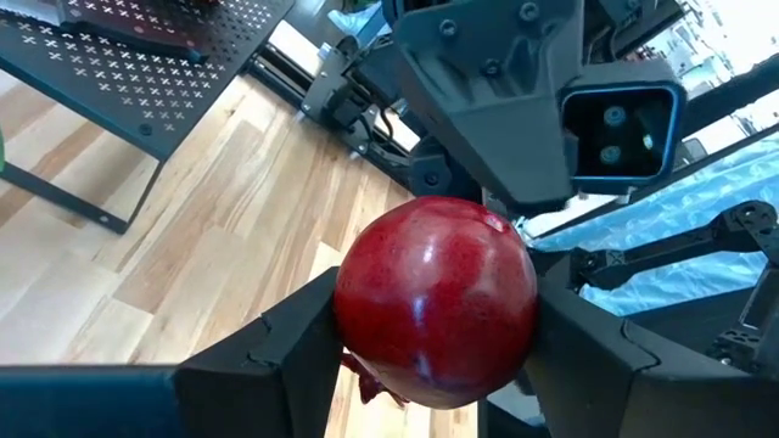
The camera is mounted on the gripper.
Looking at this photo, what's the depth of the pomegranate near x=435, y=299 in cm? 7.8
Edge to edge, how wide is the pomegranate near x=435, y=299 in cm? 4.5
